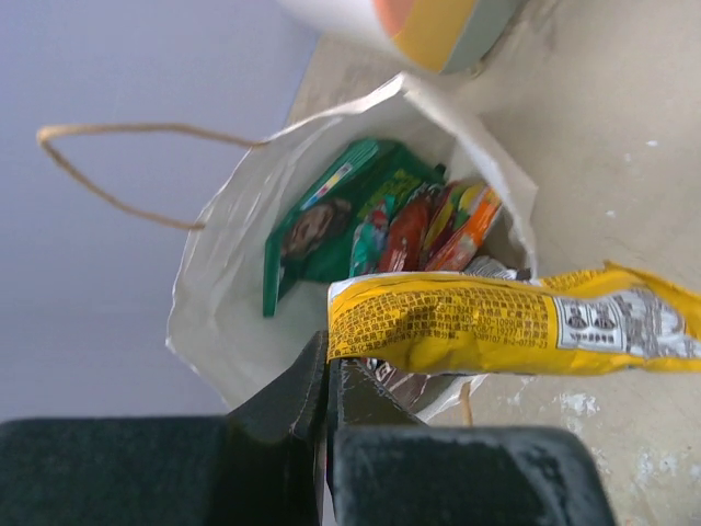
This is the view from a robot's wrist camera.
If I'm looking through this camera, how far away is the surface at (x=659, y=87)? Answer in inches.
15.4 inches from the camera.
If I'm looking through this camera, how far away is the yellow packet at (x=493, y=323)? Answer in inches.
4.9 inches from the camera.
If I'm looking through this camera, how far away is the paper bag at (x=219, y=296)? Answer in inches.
14.1 inches from the camera.
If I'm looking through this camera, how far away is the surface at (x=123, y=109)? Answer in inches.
20.3 inches from the camera.
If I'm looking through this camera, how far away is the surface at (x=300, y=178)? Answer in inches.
13.5 inches from the camera.
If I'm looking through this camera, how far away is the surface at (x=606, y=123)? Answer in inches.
16.4 inches from the camera.
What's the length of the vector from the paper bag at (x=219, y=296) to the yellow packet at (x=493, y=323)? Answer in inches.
Straight line: 11.0 inches.
